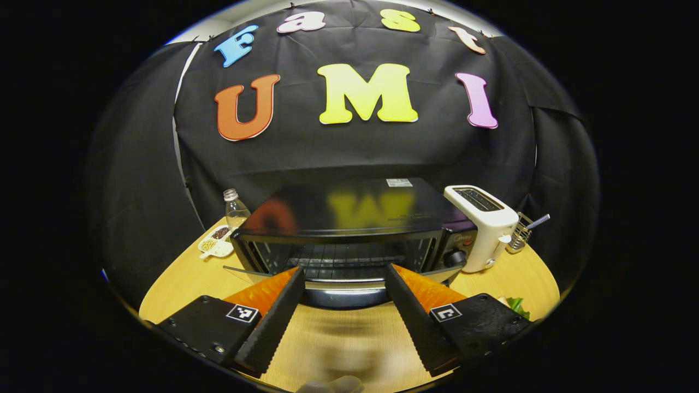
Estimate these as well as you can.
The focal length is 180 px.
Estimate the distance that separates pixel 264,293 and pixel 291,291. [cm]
Around 2.3 cm.
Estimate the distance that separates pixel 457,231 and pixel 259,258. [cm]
Around 27.0 cm.
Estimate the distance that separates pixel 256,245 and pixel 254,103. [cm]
Around 60.4 cm.
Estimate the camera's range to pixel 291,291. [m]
About 0.111 m from the camera.
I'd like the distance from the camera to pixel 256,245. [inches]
The depth is 8.5 in.
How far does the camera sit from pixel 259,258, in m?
It's about 0.221 m away.
